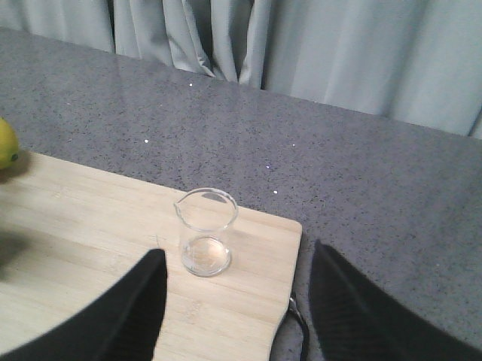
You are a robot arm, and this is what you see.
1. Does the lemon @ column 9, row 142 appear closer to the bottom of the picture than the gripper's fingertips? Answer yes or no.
No.
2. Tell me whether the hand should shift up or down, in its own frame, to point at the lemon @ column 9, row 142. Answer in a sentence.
The gripper should go down.
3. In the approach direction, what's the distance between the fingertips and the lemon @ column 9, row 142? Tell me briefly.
Around 25.6 cm to go.
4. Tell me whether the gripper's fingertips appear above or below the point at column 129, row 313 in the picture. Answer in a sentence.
The gripper's fingertips appear above the point at column 129, row 313 in the picture.
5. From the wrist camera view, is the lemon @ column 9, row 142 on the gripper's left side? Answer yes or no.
Yes
